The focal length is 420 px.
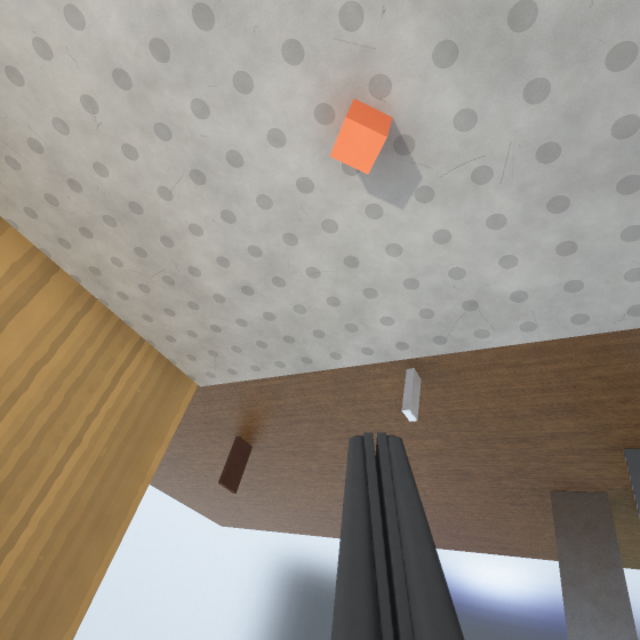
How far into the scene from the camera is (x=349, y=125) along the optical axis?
1.045 feet

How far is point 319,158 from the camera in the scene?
0.382m

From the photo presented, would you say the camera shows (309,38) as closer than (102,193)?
Yes

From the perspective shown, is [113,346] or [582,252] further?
[113,346]

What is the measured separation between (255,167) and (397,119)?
0.141m

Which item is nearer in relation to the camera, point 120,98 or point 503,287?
point 120,98

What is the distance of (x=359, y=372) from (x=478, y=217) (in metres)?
1.890

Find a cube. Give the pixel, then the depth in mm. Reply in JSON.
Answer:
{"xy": [361, 136], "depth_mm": 323}

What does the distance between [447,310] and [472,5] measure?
0.958 feet

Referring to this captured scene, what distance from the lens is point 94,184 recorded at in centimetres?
46.8

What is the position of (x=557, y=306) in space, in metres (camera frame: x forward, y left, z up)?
(0.447, -0.252, 0.014)

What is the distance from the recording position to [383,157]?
36.8 cm

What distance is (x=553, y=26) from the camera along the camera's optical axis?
0.902ft

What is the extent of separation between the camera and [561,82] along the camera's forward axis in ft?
0.974

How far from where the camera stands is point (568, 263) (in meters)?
0.404

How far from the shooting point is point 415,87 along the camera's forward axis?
320 mm

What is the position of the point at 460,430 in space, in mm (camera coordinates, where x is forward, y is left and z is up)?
(2452, -817, -644)

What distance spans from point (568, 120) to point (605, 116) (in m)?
0.023
